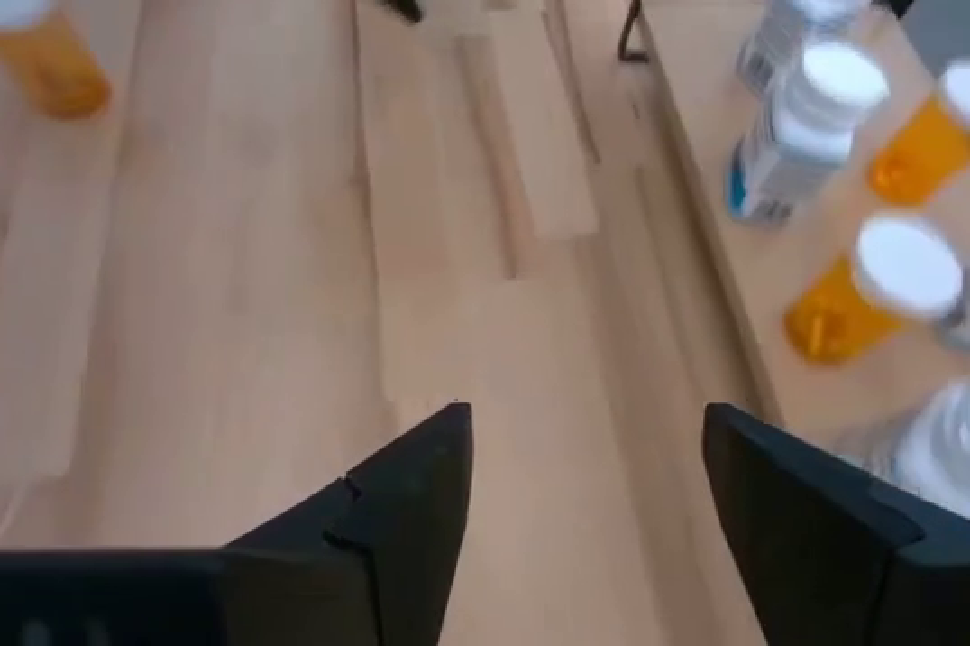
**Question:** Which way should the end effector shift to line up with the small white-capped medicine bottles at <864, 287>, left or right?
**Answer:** right

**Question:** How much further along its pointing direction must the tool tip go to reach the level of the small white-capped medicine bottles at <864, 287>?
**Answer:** 0.130 meters

